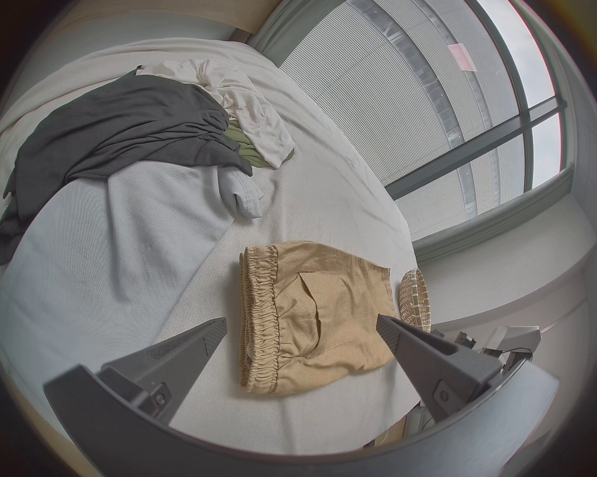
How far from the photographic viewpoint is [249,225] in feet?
0.722

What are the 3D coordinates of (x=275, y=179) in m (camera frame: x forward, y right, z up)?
(0.290, -0.041, 0.111)

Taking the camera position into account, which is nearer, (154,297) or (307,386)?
(154,297)

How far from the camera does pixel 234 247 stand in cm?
19.4

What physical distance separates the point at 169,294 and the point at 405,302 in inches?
24.18

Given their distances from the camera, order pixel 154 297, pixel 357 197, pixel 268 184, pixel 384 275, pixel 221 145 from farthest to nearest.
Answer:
pixel 357 197 > pixel 384 275 > pixel 268 184 > pixel 221 145 > pixel 154 297

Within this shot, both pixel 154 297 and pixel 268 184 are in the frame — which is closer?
pixel 154 297

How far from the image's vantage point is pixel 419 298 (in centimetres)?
60.1

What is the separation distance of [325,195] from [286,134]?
17.4cm

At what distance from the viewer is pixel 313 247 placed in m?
0.234

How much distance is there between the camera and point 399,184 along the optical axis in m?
1.237

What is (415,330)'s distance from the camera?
0.203 feet

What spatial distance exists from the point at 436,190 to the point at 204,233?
1.694m

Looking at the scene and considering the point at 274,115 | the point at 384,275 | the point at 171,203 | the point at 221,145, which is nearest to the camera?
the point at 171,203

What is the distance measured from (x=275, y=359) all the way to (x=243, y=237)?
151mm

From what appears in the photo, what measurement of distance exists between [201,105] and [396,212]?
133.9cm

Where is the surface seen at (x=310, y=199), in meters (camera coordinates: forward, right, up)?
(0.343, 0.027, 0.085)

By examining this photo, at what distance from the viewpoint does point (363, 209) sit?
545 mm

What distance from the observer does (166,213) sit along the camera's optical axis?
132mm

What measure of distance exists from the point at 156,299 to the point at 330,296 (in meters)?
0.225

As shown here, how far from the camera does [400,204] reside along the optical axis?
1326 millimetres

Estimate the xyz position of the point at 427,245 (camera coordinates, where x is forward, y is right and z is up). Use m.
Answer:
(1.442, 1.394, -0.069)

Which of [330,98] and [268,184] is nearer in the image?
[268,184]
